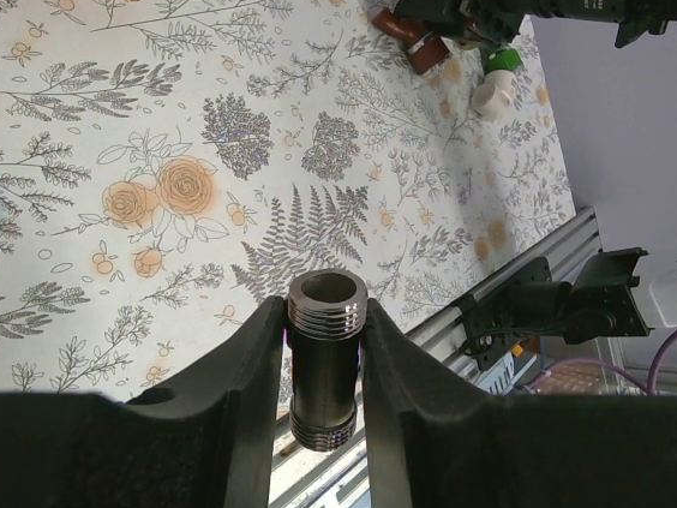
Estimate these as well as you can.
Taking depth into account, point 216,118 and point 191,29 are 0.064 m apart.
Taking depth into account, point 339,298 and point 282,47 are 0.309 m apart.
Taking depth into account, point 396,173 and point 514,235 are 0.224 m apart.
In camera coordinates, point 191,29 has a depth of 0.323 m.
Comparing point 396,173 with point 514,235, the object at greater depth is point 514,235.
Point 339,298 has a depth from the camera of 0.128 m.
